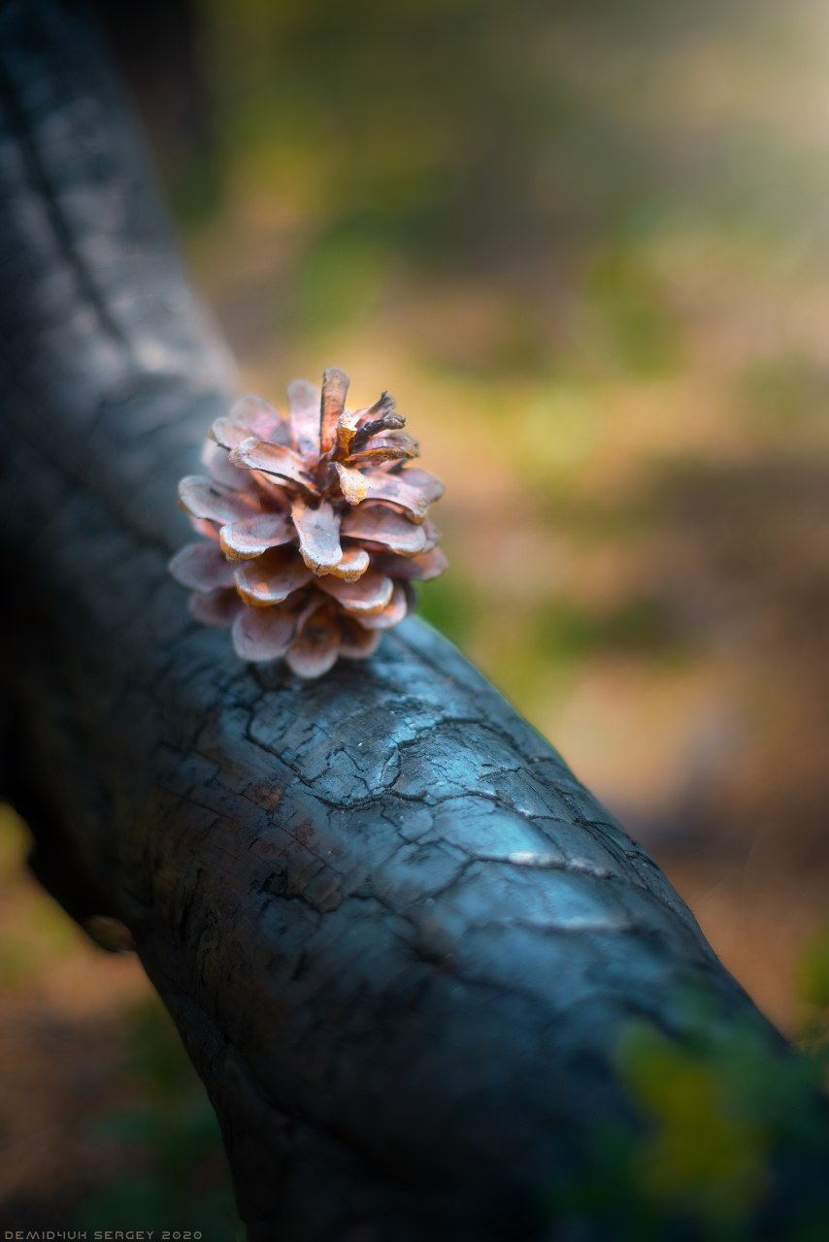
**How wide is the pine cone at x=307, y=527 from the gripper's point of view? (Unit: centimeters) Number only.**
4.8

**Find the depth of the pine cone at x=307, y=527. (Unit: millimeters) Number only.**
254

